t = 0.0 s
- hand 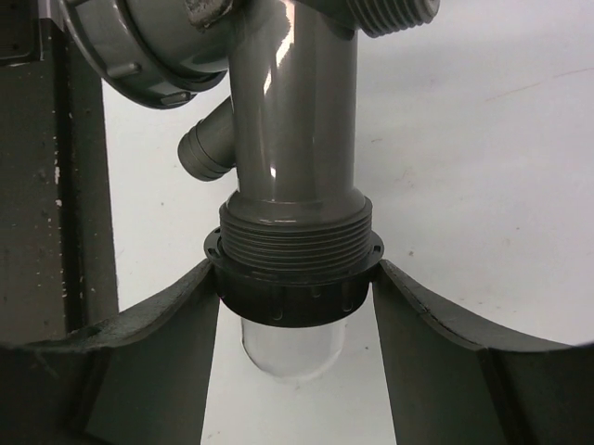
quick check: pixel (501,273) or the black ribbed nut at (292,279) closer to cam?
The black ribbed nut at (292,279) is the nearer one.

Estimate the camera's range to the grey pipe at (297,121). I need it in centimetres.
It's roughly 10.8cm from the lens.

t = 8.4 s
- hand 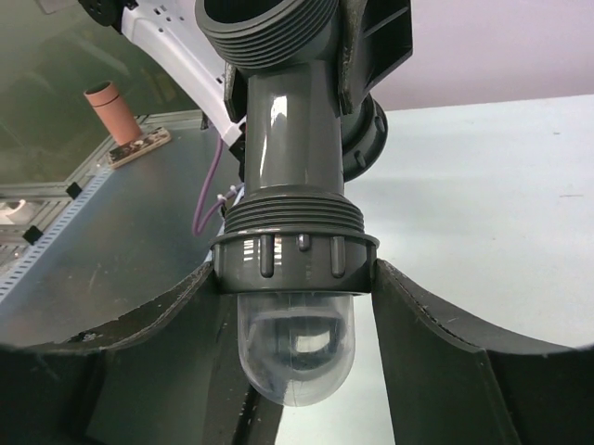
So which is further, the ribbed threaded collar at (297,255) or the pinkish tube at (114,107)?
I'd go with the pinkish tube.

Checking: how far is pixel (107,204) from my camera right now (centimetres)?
71.9cm, roughly.

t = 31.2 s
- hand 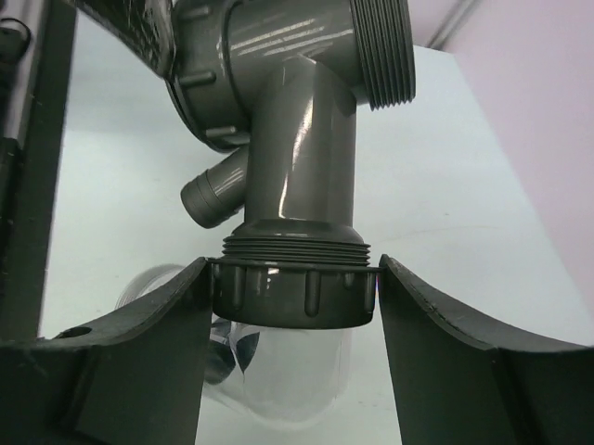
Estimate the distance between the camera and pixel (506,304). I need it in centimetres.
Pixel (506,304) sits about 49.6cm away.

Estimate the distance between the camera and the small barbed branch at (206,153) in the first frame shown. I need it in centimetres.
The depth is 13.4cm.

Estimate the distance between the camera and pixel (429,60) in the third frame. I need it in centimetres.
It's 74.4cm away.

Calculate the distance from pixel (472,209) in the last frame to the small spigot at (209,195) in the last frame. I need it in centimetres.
It's about 50.8cm.

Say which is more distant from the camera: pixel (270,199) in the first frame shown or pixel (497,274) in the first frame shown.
Farther: pixel (497,274) in the first frame shown

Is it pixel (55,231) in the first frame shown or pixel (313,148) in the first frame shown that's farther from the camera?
It's pixel (55,231) in the first frame shown.

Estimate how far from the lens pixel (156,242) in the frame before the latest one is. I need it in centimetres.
59.9cm or so.

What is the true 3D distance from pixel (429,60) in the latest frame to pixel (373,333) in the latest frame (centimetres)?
Straight line: 59.7cm.

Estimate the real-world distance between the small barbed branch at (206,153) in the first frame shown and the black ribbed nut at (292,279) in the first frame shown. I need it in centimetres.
My estimate is 5.7cm.

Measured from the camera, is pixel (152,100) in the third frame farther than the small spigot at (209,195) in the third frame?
yes

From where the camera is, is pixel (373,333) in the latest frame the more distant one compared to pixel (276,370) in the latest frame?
yes

